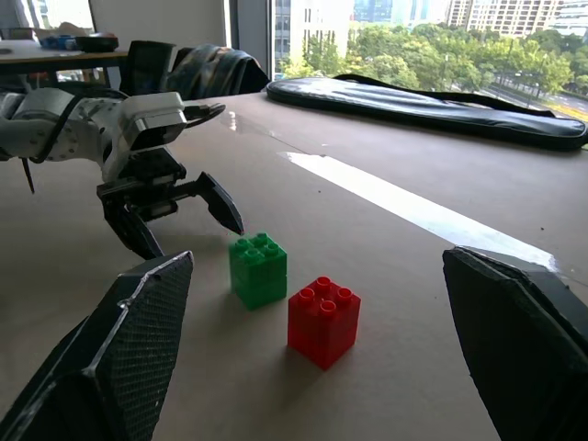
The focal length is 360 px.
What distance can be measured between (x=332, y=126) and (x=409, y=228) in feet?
1.196

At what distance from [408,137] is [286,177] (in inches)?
10.70

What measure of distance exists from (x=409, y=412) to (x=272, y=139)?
475 millimetres

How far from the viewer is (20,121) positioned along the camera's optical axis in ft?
1.054

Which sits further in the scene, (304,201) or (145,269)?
(304,201)

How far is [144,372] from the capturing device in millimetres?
70

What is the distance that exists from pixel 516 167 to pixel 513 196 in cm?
10.7

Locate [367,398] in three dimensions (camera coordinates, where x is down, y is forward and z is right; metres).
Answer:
(0.094, 0.191, 0.043)

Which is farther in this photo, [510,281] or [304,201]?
[304,201]

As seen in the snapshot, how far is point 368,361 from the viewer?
0.696 feet

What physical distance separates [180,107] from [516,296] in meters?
0.271

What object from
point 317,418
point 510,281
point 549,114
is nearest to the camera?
point 510,281

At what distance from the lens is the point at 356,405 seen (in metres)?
0.188

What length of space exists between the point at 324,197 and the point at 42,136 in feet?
0.918

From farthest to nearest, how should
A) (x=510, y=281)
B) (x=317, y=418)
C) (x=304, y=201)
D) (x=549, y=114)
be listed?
(x=549, y=114) → (x=304, y=201) → (x=317, y=418) → (x=510, y=281)

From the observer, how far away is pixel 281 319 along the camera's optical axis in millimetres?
244

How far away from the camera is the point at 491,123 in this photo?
0.603m

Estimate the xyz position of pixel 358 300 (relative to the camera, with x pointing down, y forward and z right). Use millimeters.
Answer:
(46, 211, 42)

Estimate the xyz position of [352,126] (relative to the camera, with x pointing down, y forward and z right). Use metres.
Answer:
(-0.173, 0.664, 0.121)

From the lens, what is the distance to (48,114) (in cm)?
32.8

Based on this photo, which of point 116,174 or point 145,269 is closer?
point 145,269

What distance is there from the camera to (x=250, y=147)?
0.551 metres

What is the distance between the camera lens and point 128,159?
0.300 m
